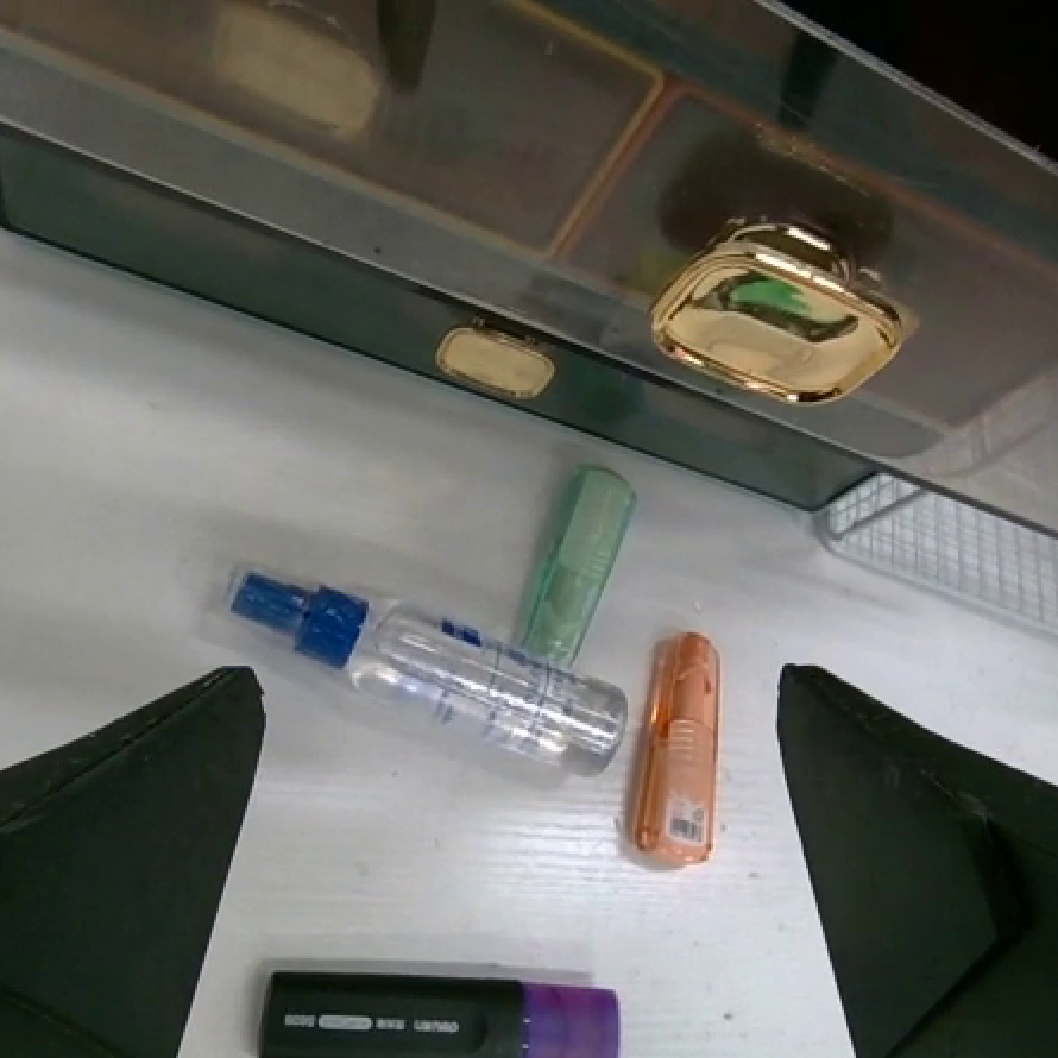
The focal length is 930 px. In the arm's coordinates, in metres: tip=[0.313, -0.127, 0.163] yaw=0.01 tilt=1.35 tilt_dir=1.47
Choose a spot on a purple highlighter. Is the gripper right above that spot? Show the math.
Purple highlighter: pixel (443, 1023)
Where the gripper would land: (314, 839)
Error right in the picture ~ 0.038 m
Error up in the picture ~ -0.050 m
Picture right, in the arm's axes = (cos(yaw), sin(yaw)) = (cos(0.01), sin(0.01)) = (1.000, 0.010)
Picture up, in the arm's axes = (-sin(yaw), cos(yaw)) = (-0.010, 1.000)
Move = error right * picture right + error up * picture up = 0.038 * (1.000, 0.010) + (-0.050) * (-0.010, 1.000) = (0.038, -0.050) m
New position = tip + move = (0.313, -0.127) + (0.038, -0.050) = (0.351, -0.177) m
Length of the move = sqrt(0.038**2 + (-0.050)**2) = 0.063 m
Lined up (within 0.02 m)? 0.063 >= 0.02, so no
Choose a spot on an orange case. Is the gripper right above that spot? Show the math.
Orange case: pixel (676, 750)
Where the gripper would land: (314, 839)
Error right in the picture ~ 0.120 m
Error up in the picture ~ 0.037 m
Picture right, in the arm's axes = (cos(yaw), sin(yaw)) = (cos(0.01), sin(0.01)) = (1.000, 0.010)
Picture up, in the arm's axes = (-sin(yaw), cos(yaw)) = (-0.010, 1.000)
Move = error right * picture right + error up * picture up = 0.120 * (1.000, 0.010) + 0.037 * (-0.010, 1.000) = (0.120, 0.038) m
New position = tip + move = (0.313, -0.127) + (0.120, 0.038) = (0.433, -0.089) m
Length of the move = sqrt(0.120**2 + 0.038**2) = 0.126 m
Lined up (within 0.02 m)? 0.126 >= 0.02, so no
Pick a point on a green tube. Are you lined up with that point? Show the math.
Green tube: pixel (578, 559)
Where the gripper would land: (314, 839)
Error right in the picture ~ 0.083 m
Error up in the picture ~ 0.103 m
Picture right, in the arm's axes = (cos(yaw), sin(yaw)) = (cos(0.01), sin(0.01)) = (1.000, 0.010)
Picture up, in the arm's axes = (-sin(yaw), cos(yaw)) = (-0.010, 1.000)
Move = error right * picture right + error up * picture up = 0.083 * (1.000, 0.010) + 0.103 * (-0.010, 1.000) = (0.082, 0.104) m
New position = tip + move = (0.313, -0.127) + (0.082, 0.104) = (0.395, -0.023) m
Length of the move = sqrt(0.082**2 + 0.104**2) = 0.132 m
Lined up (within 0.02 m)? 0.132 >= 0.02, so no
